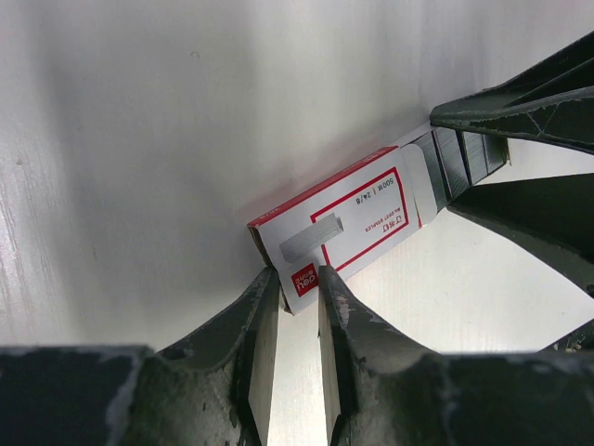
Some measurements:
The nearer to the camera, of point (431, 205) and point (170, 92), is point (170, 92).
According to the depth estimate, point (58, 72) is 106 mm from the camera.
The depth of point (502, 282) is 231 mm.
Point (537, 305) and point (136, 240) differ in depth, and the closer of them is point (136, 240).
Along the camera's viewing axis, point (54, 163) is 109 mm out.
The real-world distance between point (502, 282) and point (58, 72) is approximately 233 mm.
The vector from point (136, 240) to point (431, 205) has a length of 118 mm.
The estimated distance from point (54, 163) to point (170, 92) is 38 mm.
